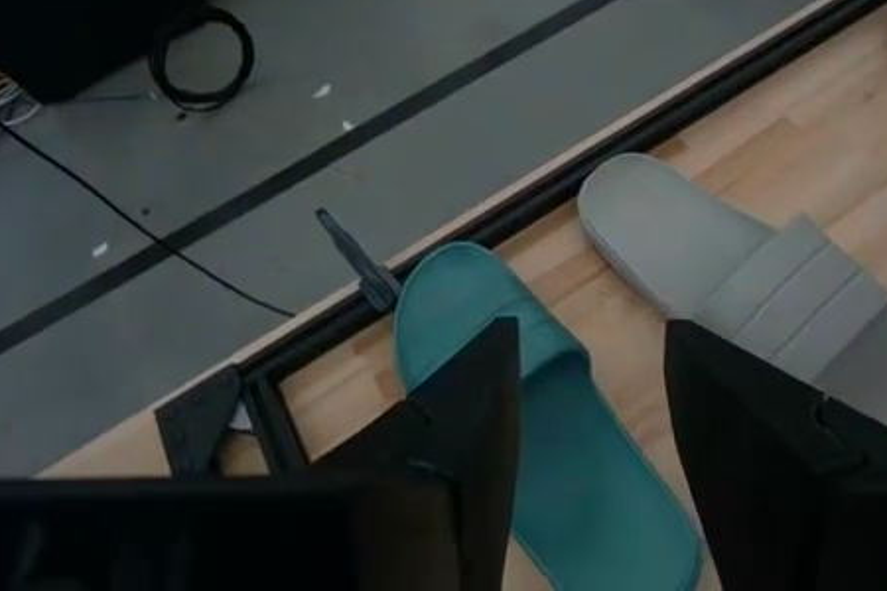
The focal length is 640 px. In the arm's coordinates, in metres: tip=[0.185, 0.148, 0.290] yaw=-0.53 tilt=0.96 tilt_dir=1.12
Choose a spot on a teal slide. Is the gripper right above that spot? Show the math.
Teal slide: pixel (604, 530)
Where the gripper would land: (619, 583)
Offset right in the image ≈ -0.006 m
Offset up in the image ≈ 0.023 m
Image right, in the arm's axes = (cos(yaw), sin(yaw)) = (cos(-0.53), sin(-0.53)) = (0.863, -0.506)
Image up, in the arm's axes = (-sin(yaw), cos(yaw)) = (0.506, 0.863)
Move = offset right · image right + offset up · image up = -0.006 · (0.863, -0.506) + 0.023 · (0.506, 0.863) = (0.006, 0.023) m
Goal = tip + move = (0.185, 0.148) + (0.006, 0.023) = (0.191, 0.171) m
Distance to move = √(0.006² + 0.023²) = 0.024 m
Lined up (within 0.02 m)? 0.024 ≥ 0.02, so no
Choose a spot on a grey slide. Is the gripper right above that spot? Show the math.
Grey slide: pixel (765, 284)
Where the gripper would land: (619, 583)
Offset right in the image ≈ 0.097 m
Offset up in the image ≈ 0.146 m
Image right, in the arm's axes = (cos(yaw), sin(yaw)) = (cos(-0.53), sin(-0.53)) = (0.863, -0.506)
Image up, in the arm's axes = (-sin(yaw), cos(yaw)) = (0.506, 0.863)
Move = offset right · image right + offset up · image up = 0.097 · (0.863, -0.506) + 0.146 · (0.506, 0.863) = (0.158, 0.077) m
Goal = tip + move = (0.185, 0.148) + (0.158, 0.077) = (0.343, 0.225) m
Distance to move = √(0.158² + 0.077²) = 0.176 m
Lined up (within 0.02 m)? 0.176 ≥ 0.02, so no
